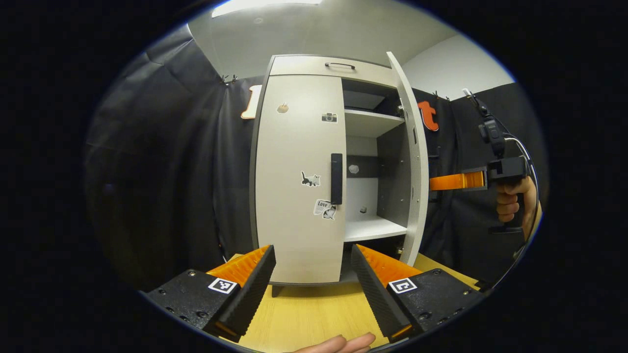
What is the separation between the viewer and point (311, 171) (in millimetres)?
403

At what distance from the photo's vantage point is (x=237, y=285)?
0.064 m

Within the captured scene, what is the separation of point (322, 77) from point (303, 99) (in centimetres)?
13.3

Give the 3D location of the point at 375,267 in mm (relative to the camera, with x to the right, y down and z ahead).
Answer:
(49, 79, 97)

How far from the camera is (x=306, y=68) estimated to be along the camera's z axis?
0.421 m

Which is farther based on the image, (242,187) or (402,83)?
(242,187)

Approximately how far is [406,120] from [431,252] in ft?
3.113

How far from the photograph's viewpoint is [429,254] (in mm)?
714

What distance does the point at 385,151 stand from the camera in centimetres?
62.0

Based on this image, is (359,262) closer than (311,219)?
Yes

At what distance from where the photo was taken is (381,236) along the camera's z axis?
42.7 centimetres

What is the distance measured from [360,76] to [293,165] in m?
0.439

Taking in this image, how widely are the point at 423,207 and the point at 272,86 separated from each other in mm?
618

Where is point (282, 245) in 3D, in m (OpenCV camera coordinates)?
(-0.084, 0.208, 0.391)

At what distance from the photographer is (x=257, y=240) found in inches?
15.13

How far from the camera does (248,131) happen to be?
0.795 m

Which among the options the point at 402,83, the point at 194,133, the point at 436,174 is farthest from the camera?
the point at 436,174

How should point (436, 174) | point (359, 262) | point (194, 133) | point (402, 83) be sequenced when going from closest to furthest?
point (359, 262)
point (402, 83)
point (194, 133)
point (436, 174)

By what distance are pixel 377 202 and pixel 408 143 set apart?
38.4cm

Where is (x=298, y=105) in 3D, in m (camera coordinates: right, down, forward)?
(-0.044, -0.241, 0.408)

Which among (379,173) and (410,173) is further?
(379,173)

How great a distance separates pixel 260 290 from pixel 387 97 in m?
0.731

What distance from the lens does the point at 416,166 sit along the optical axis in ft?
1.302
